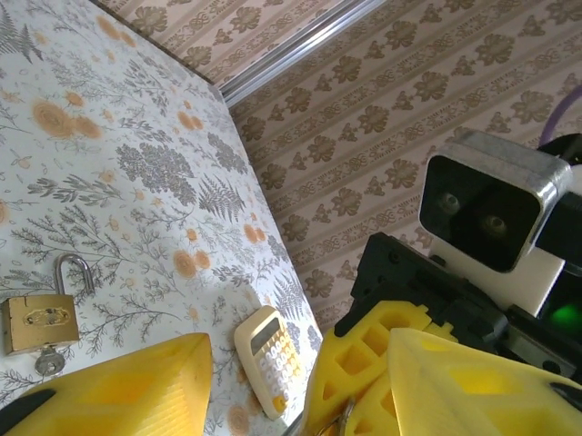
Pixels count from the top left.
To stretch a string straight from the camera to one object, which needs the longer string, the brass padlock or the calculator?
The calculator
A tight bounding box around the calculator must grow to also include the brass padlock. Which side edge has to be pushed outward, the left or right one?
Left
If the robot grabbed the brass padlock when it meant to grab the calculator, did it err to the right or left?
Left
